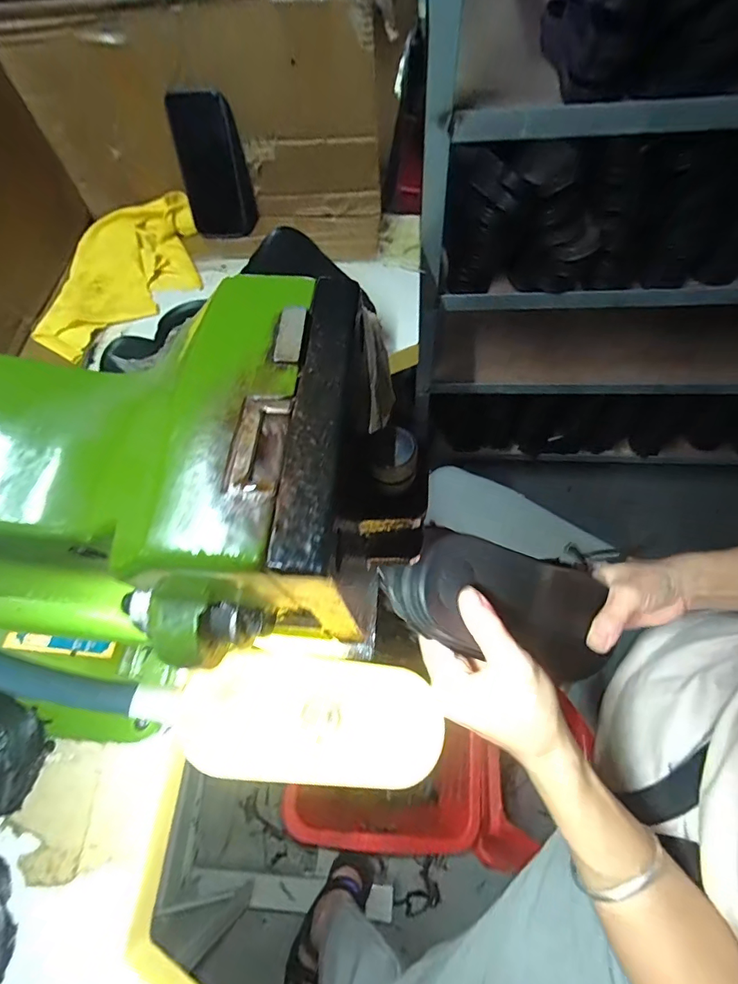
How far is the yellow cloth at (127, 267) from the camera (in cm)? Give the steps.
Edges: (31, 333), (197, 231)
Physical size ≈ 28.4 cm
Size in the image = √((197 − 31)² + (333 − 231)²) = 195 px
Focal length ≈ 440 px
Depth = focal length × physical size ÷ size in the image = 440 × 28.4 ÷ 195 = 64.1 cm
